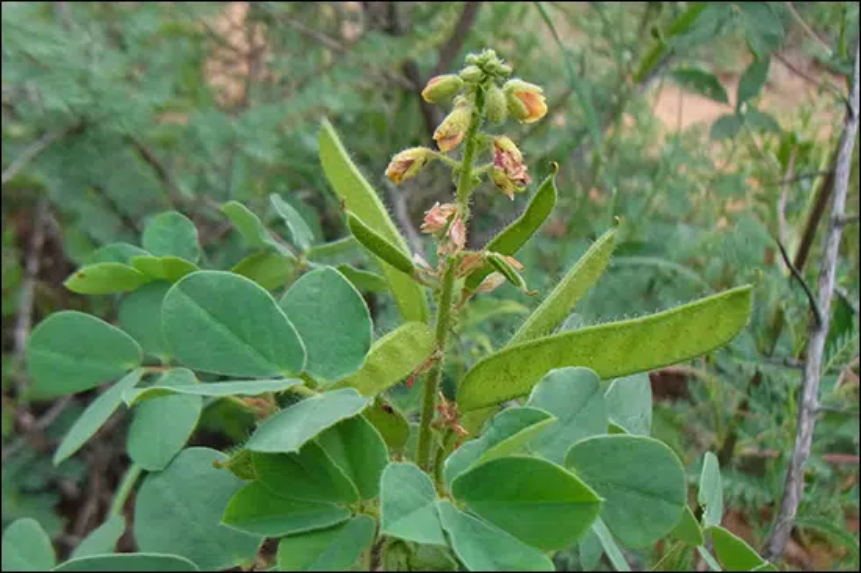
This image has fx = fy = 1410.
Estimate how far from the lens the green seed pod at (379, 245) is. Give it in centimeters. Maybe 21.3 cm.
